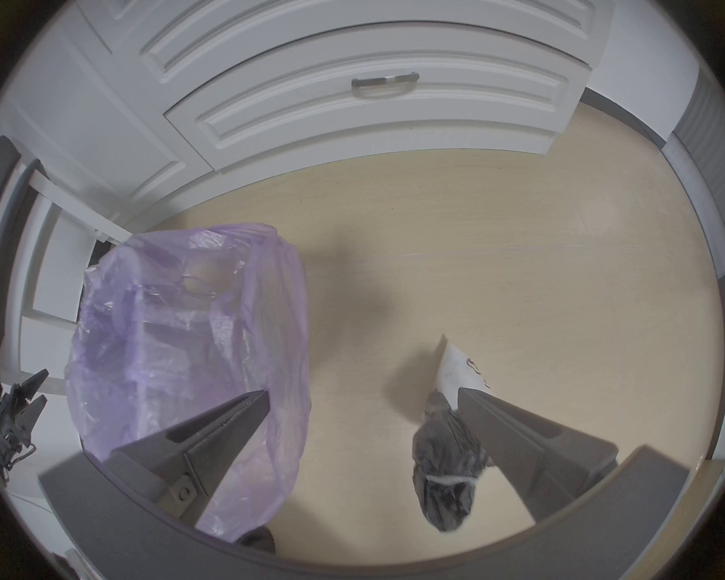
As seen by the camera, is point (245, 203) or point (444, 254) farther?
point (245, 203)

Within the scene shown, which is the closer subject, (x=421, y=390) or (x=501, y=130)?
(x=421, y=390)

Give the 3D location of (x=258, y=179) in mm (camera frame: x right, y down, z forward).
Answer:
(-258, -276, 435)

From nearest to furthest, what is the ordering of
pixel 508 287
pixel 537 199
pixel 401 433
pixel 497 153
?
pixel 401 433 → pixel 508 287 → pixel 537 199 → pixel 497 153

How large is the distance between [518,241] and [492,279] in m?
0.096

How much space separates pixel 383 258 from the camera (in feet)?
1.076

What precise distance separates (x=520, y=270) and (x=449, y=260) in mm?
125

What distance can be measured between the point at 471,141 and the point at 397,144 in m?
0.163

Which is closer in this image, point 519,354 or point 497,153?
point 519,354

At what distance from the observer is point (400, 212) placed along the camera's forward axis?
0.349 metres

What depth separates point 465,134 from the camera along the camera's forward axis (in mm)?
332

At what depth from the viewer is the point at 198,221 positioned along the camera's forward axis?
1.476 feet

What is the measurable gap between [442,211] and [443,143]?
0.593ft

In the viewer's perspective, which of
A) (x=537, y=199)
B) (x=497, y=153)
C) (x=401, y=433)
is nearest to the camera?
(x=401, y=433)

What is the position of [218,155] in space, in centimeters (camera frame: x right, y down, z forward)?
(-31.3, -29.3, 33.4)

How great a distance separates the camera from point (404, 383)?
267 millimetres

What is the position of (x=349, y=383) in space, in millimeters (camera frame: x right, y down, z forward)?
(-19, 136, 279)

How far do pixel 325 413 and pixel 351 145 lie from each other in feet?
1.636

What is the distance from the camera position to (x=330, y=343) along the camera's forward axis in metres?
0.303

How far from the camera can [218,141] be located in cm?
30.2

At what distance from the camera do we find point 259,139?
32.2 cm

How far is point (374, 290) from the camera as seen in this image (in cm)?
31.5

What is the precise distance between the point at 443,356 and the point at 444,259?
5.83 inches
